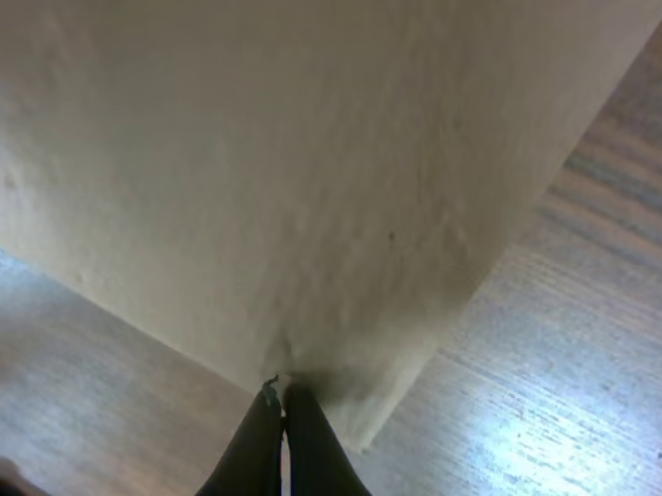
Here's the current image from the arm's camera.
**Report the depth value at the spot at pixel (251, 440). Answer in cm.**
6.9 centimeters

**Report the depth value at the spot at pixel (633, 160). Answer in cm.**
16.5 centimeters

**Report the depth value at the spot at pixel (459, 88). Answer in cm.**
13.9 centimeters

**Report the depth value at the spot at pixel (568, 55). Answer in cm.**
14.6 centimeters

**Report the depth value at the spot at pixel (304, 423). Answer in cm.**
7.4 centimeters

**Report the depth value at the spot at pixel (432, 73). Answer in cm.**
13.7 centimeters

